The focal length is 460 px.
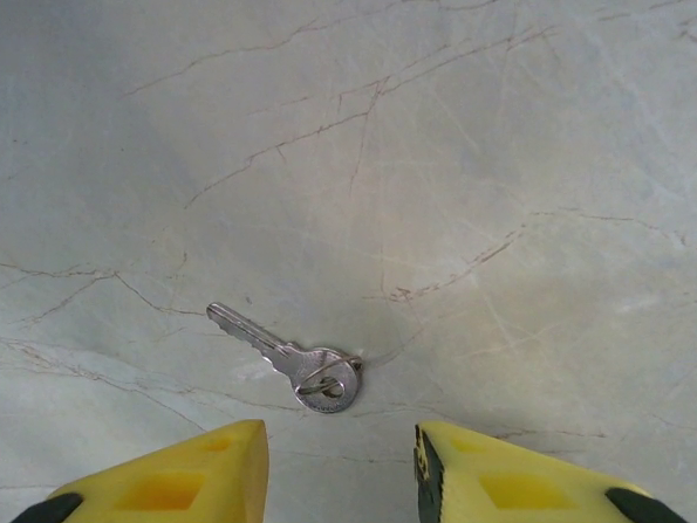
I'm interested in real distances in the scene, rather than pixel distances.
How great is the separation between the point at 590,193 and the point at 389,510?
0.309ft

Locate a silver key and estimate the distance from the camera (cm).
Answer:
(292,362), 11.6 cm

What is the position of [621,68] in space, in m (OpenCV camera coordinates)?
(0.047, -0.033, 0.080)

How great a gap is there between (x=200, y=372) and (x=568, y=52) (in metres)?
0.113

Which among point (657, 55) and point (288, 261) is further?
point (288, 261)

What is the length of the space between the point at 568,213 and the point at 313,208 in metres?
0.052

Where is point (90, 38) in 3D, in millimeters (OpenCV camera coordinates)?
(-59, -51, 103)

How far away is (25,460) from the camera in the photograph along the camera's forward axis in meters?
0.159

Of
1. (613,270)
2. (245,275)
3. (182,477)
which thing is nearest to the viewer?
(182,477)

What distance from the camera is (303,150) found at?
0.324ft

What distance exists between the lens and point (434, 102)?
0.294 feet

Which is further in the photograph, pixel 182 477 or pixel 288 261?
pixel 288 261

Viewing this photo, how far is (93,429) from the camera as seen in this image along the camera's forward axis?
0.144 m

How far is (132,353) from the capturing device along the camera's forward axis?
0.425 ft

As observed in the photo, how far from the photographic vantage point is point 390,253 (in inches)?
3.97

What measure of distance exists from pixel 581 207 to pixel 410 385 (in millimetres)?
54

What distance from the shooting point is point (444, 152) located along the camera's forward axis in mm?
92

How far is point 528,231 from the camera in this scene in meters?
0.092
